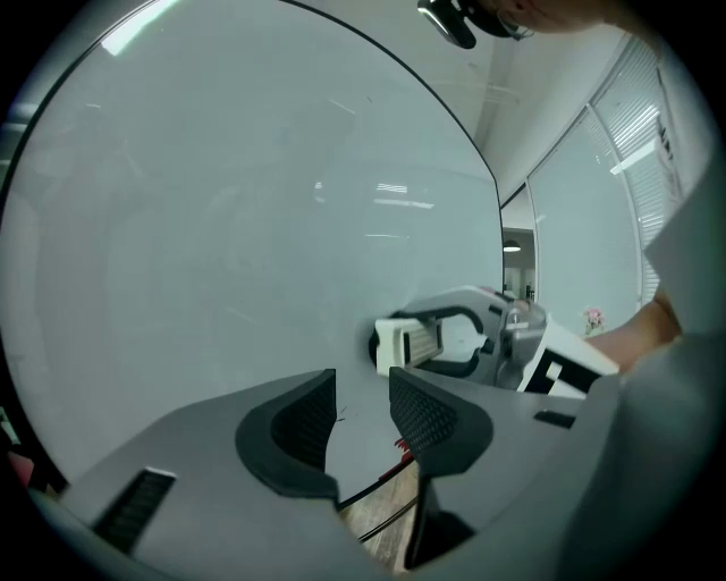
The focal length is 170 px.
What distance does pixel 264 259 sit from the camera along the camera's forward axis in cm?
11.7

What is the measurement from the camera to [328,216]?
0.473 ft

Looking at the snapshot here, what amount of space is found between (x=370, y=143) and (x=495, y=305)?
0.221m

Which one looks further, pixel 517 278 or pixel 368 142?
pixel 517 278

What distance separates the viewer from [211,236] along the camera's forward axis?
9.5cm

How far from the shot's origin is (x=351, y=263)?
0.532ft

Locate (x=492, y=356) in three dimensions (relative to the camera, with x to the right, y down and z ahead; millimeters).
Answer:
(115, 60, 125)

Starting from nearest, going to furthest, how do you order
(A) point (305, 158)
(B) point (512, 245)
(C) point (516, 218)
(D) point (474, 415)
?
1. (D) point (474, 415)
2. (A) point (305, 158)
3. (C) point (516, 218)
4. (B) point (512, 245)

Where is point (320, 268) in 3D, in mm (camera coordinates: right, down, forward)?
(-36, -18, 143)

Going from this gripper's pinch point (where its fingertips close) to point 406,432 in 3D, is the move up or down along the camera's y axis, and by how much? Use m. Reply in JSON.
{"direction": "down", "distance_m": 0.027}

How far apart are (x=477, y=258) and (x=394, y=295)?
33.4 cm

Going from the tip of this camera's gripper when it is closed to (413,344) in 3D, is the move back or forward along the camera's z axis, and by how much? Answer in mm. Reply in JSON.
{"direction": "forward", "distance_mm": 56}

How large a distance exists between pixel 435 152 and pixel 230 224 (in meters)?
0.350

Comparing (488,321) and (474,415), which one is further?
(488,321)

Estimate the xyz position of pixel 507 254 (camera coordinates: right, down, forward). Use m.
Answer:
(3.095, -0.738, 2.987)

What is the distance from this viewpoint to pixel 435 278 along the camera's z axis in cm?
25.7

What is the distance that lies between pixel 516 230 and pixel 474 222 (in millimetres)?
2785

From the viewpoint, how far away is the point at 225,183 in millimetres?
95

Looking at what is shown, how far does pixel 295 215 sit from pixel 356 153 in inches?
4.07

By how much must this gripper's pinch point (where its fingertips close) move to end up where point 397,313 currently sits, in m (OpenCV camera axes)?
(0.034, -0.023, 0.094)

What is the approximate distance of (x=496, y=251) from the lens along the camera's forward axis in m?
0.542

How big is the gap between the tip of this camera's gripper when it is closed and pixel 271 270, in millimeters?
103

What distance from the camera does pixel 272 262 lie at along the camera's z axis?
0.120 metres

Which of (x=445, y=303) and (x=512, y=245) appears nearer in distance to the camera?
(x=445, y=303)

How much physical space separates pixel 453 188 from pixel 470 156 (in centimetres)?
26.4

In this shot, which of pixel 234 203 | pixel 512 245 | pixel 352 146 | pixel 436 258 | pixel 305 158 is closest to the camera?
pixel 234 203

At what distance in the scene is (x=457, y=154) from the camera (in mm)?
330
